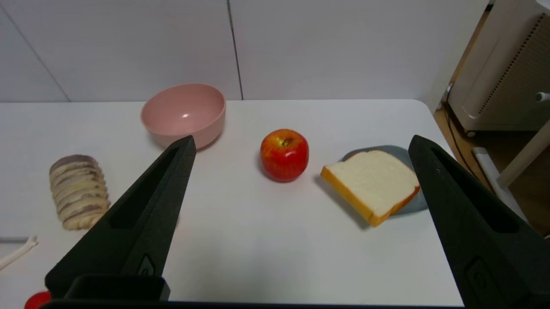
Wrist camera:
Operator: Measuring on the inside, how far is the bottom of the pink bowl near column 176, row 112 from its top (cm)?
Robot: 6 cm
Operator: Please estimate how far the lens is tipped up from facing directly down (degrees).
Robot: 43°
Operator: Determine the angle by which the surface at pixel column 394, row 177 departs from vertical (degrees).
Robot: 79°
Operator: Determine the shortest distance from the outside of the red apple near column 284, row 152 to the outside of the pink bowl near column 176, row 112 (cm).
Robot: 10 cm
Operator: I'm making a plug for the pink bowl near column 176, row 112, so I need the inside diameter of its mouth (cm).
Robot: 15 cm
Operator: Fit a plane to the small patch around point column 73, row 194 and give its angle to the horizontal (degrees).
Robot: 13°
